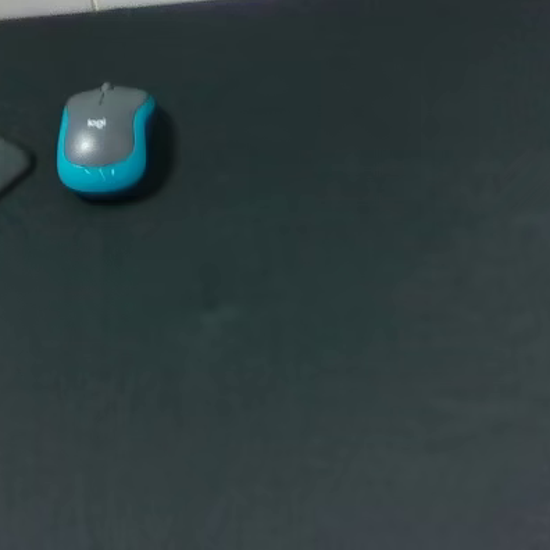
How far away from the fingertips is the mouse seen at column 104, row 139? I need it in centimeters.
Answer:
39.2 cm
